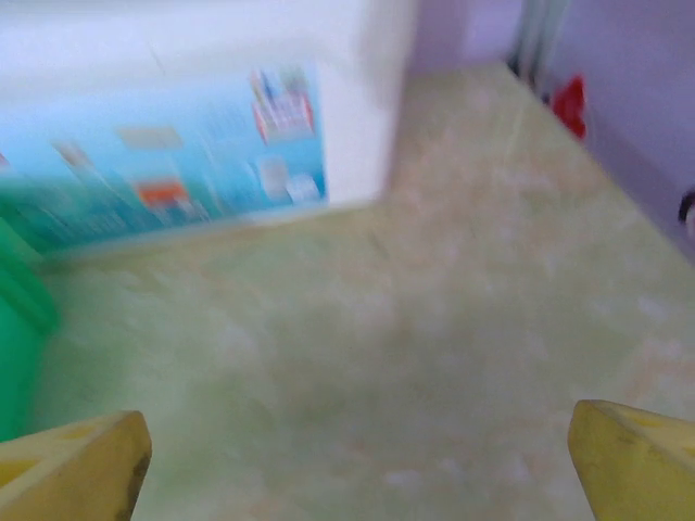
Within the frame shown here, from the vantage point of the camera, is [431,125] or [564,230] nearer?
[564,230]

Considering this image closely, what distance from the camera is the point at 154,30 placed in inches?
6.89

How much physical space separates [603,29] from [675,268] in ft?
0.799

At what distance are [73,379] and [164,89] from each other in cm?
15.9

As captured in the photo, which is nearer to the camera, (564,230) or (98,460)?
(98,460)

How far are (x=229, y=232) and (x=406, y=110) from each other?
0.203m

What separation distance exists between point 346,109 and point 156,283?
15.8 cm

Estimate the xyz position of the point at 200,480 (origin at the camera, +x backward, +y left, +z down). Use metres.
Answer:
(-0.191, 0.068, 0.100)

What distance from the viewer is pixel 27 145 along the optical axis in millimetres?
203

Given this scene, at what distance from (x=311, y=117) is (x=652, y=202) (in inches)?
12.21

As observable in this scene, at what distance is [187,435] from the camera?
0.668ft

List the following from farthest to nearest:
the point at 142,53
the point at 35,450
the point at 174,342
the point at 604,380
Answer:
1. the point at 174,342
2. the point at 604,380
3. the point at 142,53
4. the point at 35,450

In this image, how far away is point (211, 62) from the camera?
7.58 inches

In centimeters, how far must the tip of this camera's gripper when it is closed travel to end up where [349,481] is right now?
11.4

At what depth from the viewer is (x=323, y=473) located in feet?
0.626

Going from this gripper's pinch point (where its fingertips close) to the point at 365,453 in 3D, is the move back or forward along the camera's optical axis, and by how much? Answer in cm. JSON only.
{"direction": "forward", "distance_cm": 10.3}

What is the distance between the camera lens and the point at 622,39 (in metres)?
0.358

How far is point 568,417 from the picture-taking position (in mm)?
203

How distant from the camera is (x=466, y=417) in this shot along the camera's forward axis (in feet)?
0.672

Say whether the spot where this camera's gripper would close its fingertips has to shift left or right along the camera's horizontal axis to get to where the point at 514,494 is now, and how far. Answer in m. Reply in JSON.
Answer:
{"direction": "right", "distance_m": 0.070}

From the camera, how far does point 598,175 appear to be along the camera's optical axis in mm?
318

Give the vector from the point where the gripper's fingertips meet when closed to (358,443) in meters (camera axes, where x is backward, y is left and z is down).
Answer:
(-0.106, -0.002, 0.050)

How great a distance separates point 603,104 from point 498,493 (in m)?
0.370

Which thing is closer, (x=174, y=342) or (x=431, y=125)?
(x=174, y=342)

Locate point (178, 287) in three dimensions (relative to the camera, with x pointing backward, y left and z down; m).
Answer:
(-0.263, 0.107, 0.016)

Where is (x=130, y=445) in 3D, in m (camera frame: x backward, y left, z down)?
(-0.087, 0.046, 0.038)

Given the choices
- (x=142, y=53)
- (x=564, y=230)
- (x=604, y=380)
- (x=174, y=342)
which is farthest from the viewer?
(x=564, y=230)
